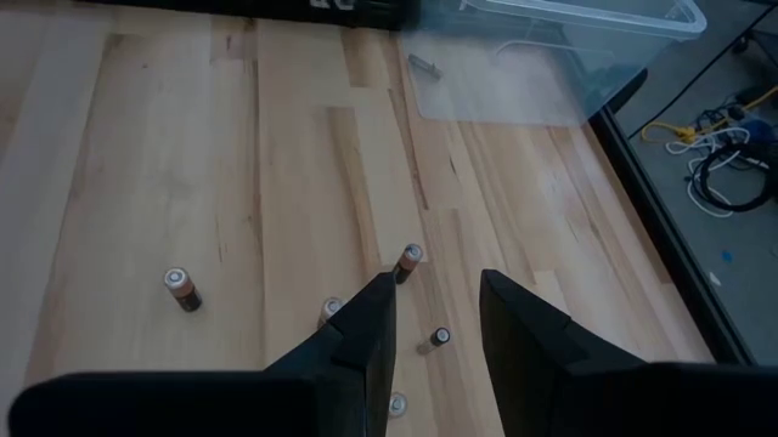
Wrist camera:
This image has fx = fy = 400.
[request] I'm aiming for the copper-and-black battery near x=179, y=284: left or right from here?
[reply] left
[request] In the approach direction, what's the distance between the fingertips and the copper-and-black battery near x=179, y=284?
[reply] 4.3 in
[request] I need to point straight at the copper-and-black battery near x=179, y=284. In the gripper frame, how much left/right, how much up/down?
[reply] 5.4 in left / 2.5 in down
